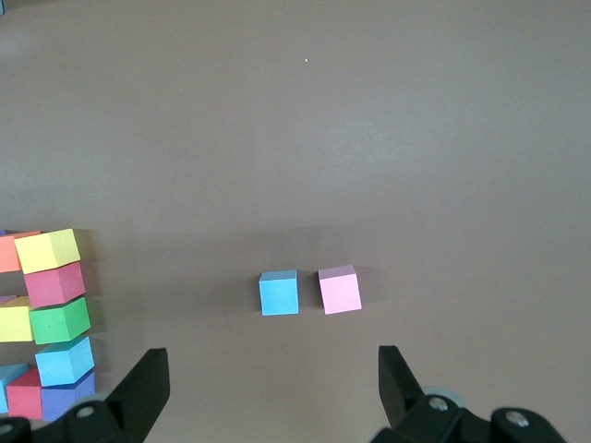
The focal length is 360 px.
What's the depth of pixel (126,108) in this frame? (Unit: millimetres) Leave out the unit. 618
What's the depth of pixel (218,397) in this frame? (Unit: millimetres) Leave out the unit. 678
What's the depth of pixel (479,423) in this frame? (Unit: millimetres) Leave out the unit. 103
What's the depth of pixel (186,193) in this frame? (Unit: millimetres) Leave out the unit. 632
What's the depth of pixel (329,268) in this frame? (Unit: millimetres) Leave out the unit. 638
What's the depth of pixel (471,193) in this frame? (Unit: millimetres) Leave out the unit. 612
